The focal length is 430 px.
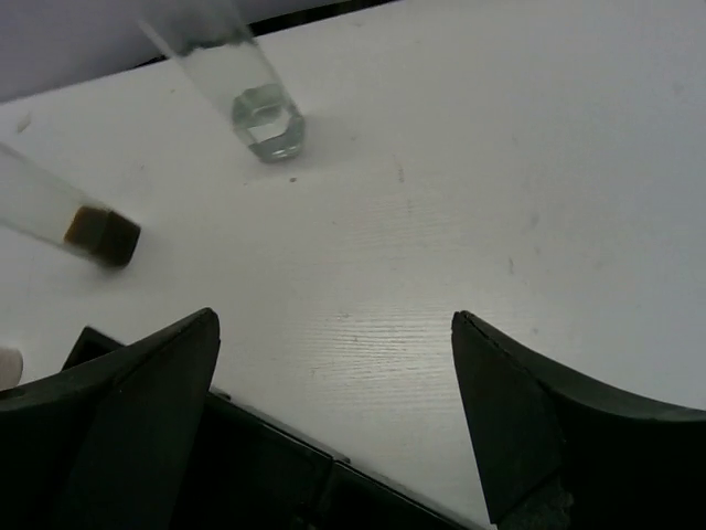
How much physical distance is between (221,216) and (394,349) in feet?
0.765

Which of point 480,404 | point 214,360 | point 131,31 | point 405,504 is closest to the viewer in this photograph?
point 480,404

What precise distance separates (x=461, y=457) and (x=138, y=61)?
0.661 meters

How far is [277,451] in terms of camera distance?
30.5 cm

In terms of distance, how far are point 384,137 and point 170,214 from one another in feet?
0.813

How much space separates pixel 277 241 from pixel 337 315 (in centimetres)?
10.1

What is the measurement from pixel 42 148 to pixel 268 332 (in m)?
0.459

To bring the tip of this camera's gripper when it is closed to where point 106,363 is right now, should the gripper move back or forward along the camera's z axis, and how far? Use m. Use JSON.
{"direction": "back", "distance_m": 0.056}

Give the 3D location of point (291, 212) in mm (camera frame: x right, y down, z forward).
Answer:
(-61, -59, 431)

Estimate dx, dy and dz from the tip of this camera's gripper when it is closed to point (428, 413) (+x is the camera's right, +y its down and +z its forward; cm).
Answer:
(6.4, 9.2, 18.0)

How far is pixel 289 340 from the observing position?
15.12 inches

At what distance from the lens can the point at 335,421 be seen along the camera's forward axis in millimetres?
348

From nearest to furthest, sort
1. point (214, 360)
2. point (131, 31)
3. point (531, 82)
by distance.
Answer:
point (214, 360), point (531, 82), point (131, 31)

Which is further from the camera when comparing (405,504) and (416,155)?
(416,155)

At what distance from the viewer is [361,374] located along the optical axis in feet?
1.164

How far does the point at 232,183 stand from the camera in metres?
0.465

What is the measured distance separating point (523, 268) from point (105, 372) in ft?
1.050

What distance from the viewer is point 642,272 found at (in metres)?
0.319

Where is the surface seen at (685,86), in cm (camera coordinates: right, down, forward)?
(27.9, -15.5, 35.9)

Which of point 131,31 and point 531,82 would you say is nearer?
point 531,82

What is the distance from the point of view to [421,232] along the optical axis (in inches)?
15.06

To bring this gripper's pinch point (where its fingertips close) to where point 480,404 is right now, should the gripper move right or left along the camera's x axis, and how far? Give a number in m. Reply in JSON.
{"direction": "right", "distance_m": 0.041}

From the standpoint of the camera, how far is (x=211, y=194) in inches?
18.46

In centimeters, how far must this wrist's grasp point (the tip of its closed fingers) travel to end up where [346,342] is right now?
22.3

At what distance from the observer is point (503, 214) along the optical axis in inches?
14.41

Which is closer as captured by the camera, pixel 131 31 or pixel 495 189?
pixel 495 189

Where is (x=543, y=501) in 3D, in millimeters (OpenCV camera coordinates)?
(35, 43, 79)
